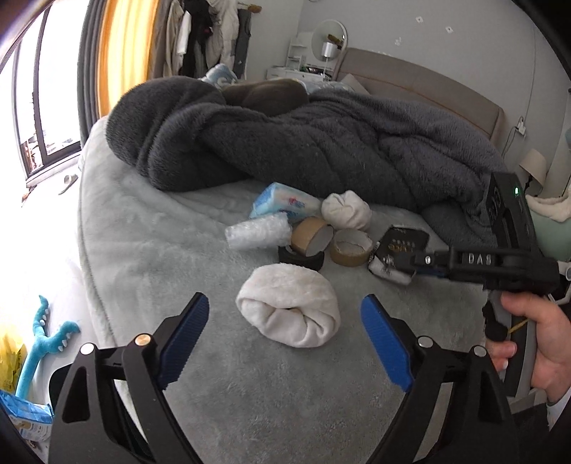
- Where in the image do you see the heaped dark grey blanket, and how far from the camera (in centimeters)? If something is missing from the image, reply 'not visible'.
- (303,142), 31 cm
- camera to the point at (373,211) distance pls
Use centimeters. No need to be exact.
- 35 cm
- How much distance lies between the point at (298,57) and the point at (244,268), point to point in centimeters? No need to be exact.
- 264 cm
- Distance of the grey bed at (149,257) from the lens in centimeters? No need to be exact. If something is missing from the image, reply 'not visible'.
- 19 cm
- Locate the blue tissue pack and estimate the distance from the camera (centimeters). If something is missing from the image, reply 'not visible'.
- (282,203), 21 cm
